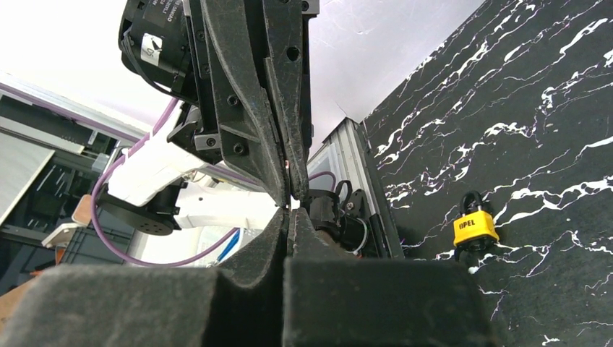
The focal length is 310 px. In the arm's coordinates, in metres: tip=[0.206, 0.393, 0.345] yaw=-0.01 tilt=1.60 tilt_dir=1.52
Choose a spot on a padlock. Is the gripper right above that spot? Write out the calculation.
Padlock: pixel (478, 236)
Where the gripper would land: (568, 334)
Gap right in the picture ≈ -0.029 m
Gap up in the picture ≈ 0.112 m
Picture right, in the arm's axes = (cos(yaw), sin(yaw)) = (cos(-0.01), sin(-0.01)) = (1.000, -0.010)
Picture up, in the arm's axes = (-sin(yaw), cos(yaw)) = (0.010, 1.000)
Move = gap right × picture right + gap up × picture up = -0.029 × (1.000, -0.010) + 0.112 × (0.010, 1.000) = (-0.028, 0.112) m
Goal = tip + move = (0.206, 0.393) + (-0.028, 0.112) = (0.178, 0.505) m
Length of the move = √((-0.028)² + 0.112²) = 0.115 m
Lined up (within 0.02 m)? 0.115 ≥ 0.02, so no
